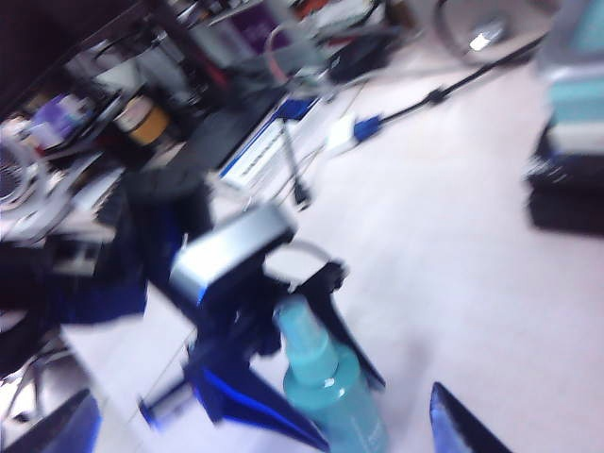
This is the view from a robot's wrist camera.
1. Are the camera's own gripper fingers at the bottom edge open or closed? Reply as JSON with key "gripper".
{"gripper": "open"}
2. Estimate the camera's range to pixel 173,155. In cm, please.
96.2 cm
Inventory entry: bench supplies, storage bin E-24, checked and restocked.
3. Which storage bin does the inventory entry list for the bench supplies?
Bin E-24
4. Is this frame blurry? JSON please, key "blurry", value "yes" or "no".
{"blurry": "yes"}
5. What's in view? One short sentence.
A teal bottle, a black and white robotic gripper, cables, an amber container and a teal and black object around a pale tabletop.
